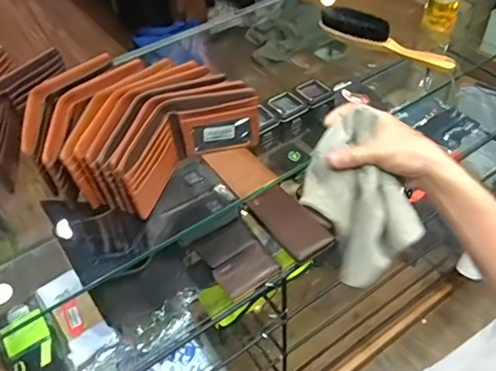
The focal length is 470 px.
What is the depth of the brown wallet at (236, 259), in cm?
86.0
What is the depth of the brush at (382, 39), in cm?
77.3
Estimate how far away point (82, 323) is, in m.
0.902
